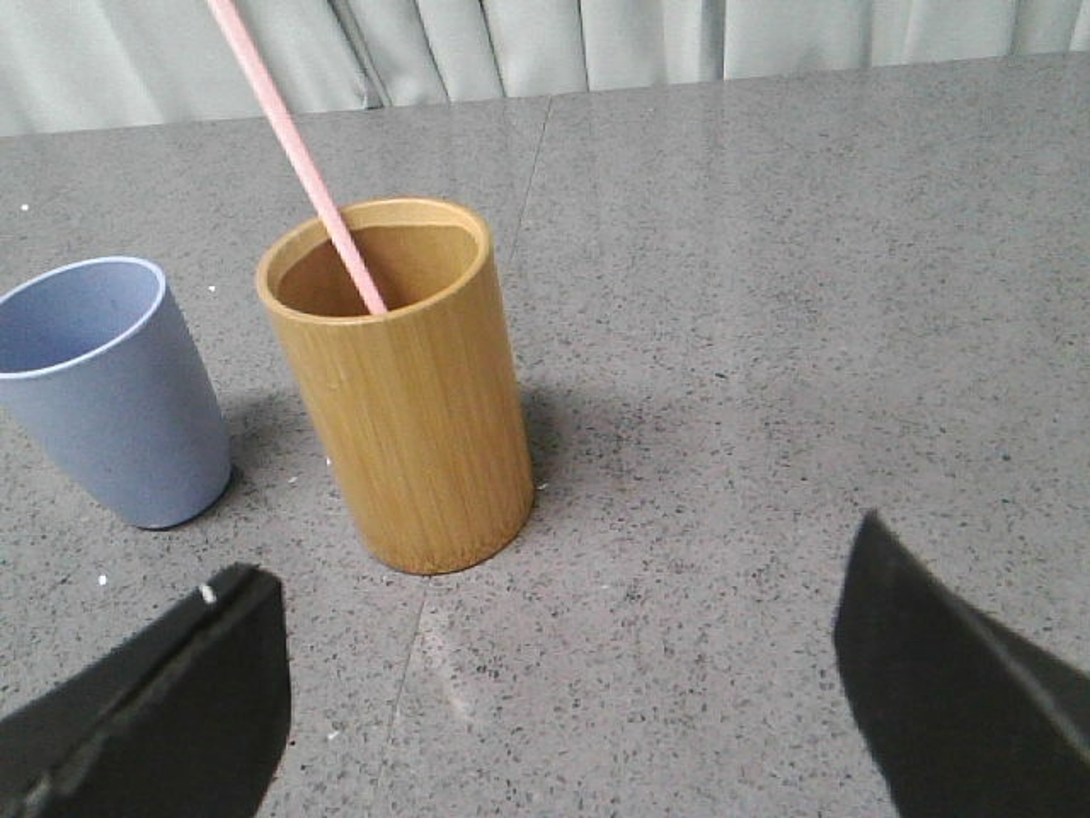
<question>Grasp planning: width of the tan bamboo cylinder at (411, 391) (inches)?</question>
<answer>Around 3 inches, I'd say.</answer>
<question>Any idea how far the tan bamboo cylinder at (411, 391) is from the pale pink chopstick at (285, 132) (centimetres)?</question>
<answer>11 centimetres or so.</answer>
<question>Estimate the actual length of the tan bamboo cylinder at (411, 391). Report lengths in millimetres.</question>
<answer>That's around 149 millimetres.</answer>
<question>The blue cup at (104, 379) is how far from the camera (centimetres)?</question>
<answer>Looks like 32 centimetres.</answer>
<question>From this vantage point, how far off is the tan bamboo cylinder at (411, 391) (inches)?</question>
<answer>The tan bamboo cylinder at (411, 391) sits about 11 inches away.</answer>
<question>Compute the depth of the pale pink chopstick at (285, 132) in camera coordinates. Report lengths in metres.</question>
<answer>0.30 metres from the camera.</answer>
